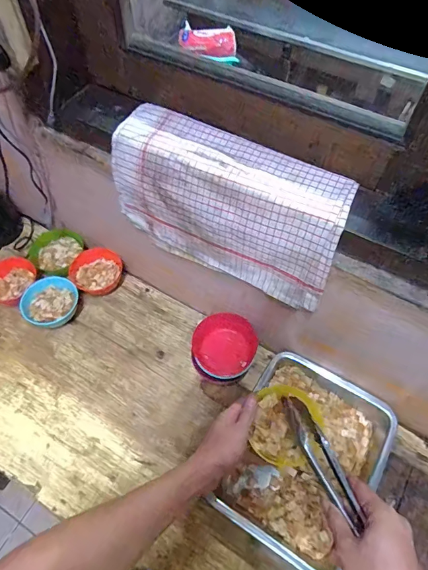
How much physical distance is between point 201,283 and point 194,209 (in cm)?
17.8

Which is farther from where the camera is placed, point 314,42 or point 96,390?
point 314,42

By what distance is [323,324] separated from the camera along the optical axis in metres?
0.617

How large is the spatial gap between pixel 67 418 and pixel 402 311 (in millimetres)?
599

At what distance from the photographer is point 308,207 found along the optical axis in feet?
1.613

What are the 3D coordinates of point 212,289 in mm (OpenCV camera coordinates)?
(-3, 8, 709)

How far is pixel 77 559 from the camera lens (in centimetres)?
36.1

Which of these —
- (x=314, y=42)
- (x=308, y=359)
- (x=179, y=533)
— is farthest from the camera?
(x=314, y=42)

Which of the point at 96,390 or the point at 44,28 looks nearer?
the point at 44,28

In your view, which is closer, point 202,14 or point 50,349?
point 50,349

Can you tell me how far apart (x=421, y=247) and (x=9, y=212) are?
2.879 feet

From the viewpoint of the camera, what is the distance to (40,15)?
514 millimetres

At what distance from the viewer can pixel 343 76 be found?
60.33 inches

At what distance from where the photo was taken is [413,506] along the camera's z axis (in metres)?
0.643

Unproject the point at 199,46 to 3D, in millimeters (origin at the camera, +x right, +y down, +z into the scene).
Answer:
(-53, -857, 1382)

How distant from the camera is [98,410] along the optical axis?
2.359 ft

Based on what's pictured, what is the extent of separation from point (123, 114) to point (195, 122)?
12.5 cm

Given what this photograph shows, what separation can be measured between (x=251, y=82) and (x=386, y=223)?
0.261 meters

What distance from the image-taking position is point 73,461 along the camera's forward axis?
0.669 metres

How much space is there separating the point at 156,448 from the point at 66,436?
166 millimetres

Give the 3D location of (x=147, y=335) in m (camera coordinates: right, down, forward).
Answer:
(-0.139, 0.106, 0.804)

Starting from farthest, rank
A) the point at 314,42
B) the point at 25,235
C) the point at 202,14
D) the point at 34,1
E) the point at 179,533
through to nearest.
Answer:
the point at 202,14 > the point at 314,42 > the point at 25,235 > the point at 179,533 > the point at 34,1

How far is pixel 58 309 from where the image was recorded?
0.794 metres
